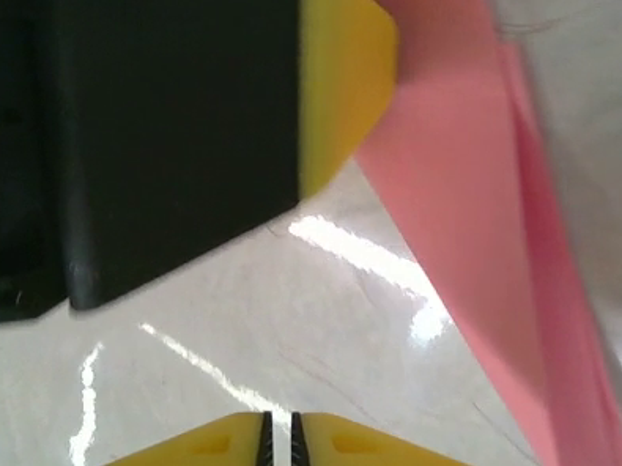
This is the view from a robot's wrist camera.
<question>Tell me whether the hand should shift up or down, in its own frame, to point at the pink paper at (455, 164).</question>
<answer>up</answer>
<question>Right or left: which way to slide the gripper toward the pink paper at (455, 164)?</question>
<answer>right</answer>
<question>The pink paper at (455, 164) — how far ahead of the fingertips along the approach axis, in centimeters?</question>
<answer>~4.3 centimeters</answer>
